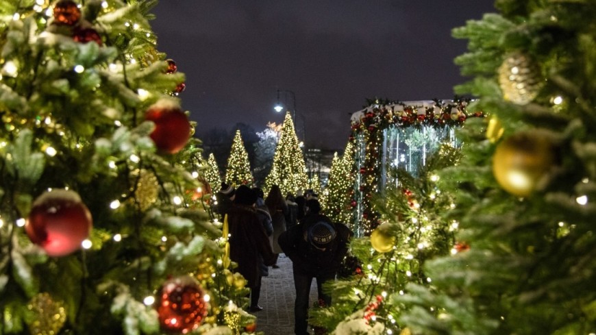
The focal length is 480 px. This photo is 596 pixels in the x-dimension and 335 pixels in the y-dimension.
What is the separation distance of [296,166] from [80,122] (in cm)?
2069

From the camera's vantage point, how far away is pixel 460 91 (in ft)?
6.34

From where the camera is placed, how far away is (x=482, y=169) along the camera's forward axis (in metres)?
1.68

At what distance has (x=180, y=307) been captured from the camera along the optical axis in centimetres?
195

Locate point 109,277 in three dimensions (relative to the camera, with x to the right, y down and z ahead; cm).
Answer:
(-79, 46, 202)

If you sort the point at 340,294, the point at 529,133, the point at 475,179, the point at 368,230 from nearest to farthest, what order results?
1. the point at 529,133
2. the point at 475,179
3. the point at 340,294
4. the point at 368,230

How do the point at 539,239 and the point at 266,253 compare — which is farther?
the point at 266,253

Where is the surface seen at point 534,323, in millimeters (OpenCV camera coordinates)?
(720, 473, 1475)

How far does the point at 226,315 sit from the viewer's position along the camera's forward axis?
3.66 m

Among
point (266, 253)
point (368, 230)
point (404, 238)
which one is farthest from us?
point (368, 230)

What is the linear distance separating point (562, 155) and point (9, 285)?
73.8 inches

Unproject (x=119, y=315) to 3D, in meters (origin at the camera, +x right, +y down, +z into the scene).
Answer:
(-0.72, 0.60, 1.96)

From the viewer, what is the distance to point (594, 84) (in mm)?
1452

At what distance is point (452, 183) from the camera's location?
7.72ft

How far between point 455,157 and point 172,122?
2.33m

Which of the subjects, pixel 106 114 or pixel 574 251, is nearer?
pixel 574 251

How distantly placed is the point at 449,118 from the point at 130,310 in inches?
354

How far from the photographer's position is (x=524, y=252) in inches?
63.2

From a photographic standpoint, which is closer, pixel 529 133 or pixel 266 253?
pixel 529 133

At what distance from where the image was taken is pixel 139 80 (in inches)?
87.2

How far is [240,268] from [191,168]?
408cm

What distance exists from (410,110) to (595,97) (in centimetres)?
902

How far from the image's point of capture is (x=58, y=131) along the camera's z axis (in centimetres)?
206
